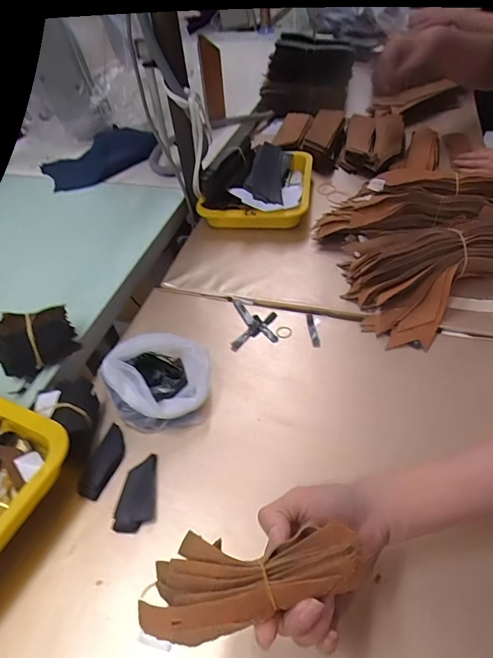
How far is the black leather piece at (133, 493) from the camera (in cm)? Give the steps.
Endpoints: (140, 462), (133, 533)
True size ≈ 7.5 cm
Size in pixels = √((140 - 133)² + (533 - 462)²) = 71 px
Focal length ≈ 410 px
Depth = focal length · true size / size in pixels = 410 · 7.5 / 71 = 43.3 cm
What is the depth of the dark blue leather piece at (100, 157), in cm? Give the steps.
Endpoints: (53, 190), (155, 137)
True size ≈ 25.6 cm
Size in pixels = √((155 - 53)² + (190 - 137)²) = 115 px
Depth = focal length · true size / size in pixels = 410 · 25.6 / 115 = 91.3 cm
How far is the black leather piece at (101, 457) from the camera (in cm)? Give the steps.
Endpoints: (122, 431), (81, 496)
True size ≈ 8.4 cm
Size in pixels = √((122 - 81)² + (496 - 431)²) = 77 px
Depth = focal length · true size / size in pixels = 410 · 8.4 / 77 = 44.7 cm
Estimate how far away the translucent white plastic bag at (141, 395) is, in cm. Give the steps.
Endpoints: (99, 375), (210, 375)
True size ≈ 13.3 cm
Size in pixels = 210 - 99 = 111 px
Depth = focal length · true size / size in pixels = 410 · 13.3 / 111 = 49.1 cm
